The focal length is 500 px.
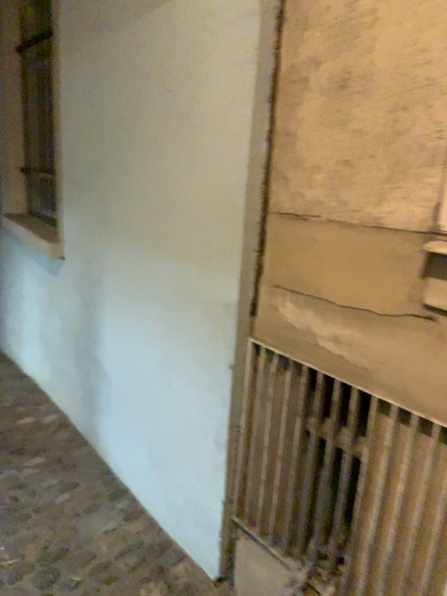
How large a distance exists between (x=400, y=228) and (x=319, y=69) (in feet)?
1.43

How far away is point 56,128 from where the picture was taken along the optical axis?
119 inches

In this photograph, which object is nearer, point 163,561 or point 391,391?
point 391,391

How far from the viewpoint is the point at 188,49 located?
1534mm

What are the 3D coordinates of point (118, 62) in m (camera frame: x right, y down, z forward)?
(-0.42, -0.92, 2.01)

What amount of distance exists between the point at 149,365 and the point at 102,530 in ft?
2.20

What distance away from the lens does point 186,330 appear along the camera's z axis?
1.71m

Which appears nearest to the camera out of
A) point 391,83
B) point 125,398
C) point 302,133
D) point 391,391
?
point 391,83

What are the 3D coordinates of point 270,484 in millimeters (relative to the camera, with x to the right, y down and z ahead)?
(141, 574, 1488)

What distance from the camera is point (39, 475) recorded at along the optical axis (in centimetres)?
236

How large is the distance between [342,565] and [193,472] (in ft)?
1.99

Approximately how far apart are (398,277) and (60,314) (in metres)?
2.39

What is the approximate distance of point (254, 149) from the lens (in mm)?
1326

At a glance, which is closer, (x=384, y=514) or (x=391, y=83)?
(x=391, y=83)

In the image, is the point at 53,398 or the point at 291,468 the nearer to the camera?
the point at 291,468

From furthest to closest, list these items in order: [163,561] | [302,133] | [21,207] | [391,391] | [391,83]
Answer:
[21,207] > [163,561] > [302,133] > [391,391] > [391,83]

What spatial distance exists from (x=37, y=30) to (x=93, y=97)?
1448 millimetres

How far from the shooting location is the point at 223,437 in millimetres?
1586

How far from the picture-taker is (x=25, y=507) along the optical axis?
213cm

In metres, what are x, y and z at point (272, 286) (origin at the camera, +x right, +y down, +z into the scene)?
(0.14, -0.01, 1.39)

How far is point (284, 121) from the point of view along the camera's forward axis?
4.23ft

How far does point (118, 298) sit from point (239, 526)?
108 centimetres

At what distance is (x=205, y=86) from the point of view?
1.48m
